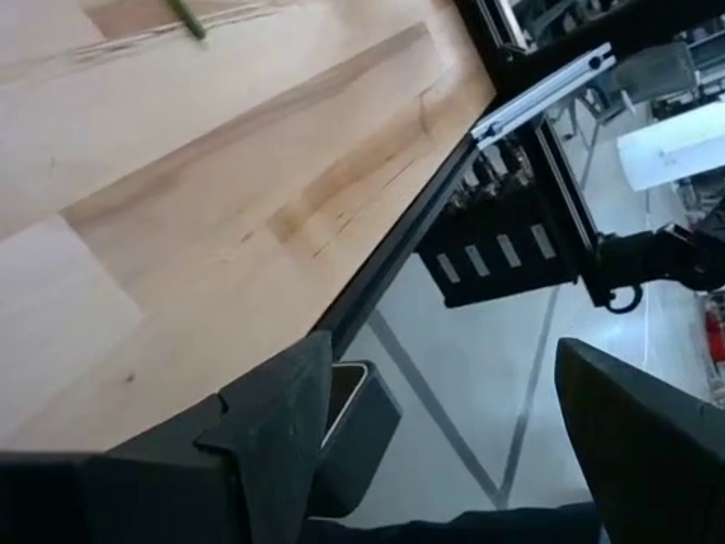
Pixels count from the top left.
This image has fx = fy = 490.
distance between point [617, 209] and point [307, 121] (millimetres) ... 5062
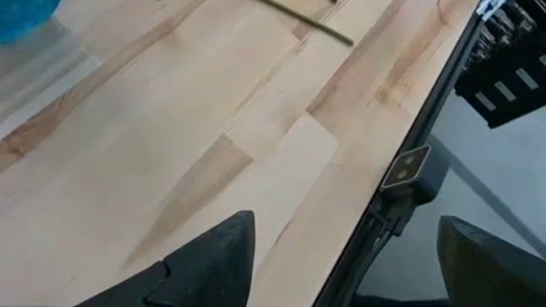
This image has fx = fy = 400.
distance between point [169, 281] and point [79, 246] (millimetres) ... 209
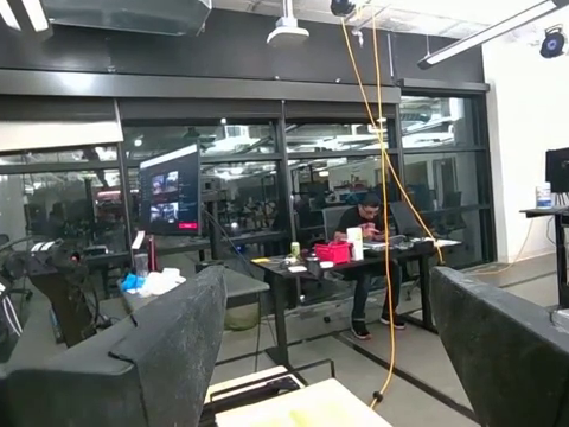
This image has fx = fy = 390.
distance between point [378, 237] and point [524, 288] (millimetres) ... 2216
